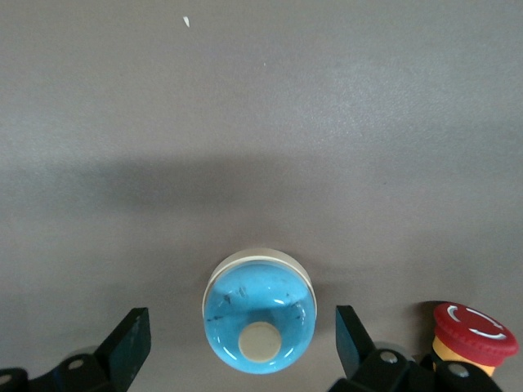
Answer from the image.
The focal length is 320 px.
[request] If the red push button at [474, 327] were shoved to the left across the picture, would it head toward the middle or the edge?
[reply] the middle
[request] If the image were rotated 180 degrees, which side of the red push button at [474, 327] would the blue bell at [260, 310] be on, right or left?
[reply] right
